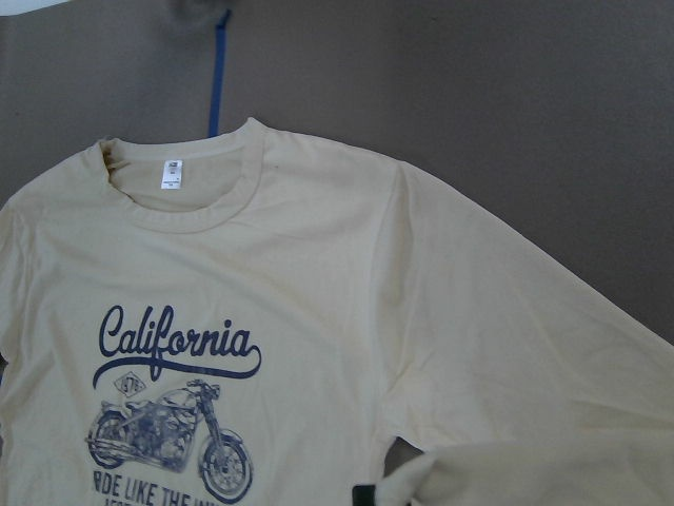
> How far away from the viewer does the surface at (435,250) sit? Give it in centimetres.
Approx. 31.1 centimetres
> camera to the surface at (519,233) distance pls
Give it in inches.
Approx. 11.9 inches
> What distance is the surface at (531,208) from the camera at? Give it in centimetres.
Approx. 30.2 centimetres
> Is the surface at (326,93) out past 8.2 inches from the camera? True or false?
True
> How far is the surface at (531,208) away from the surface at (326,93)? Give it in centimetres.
Approx. 17.3 centimetres
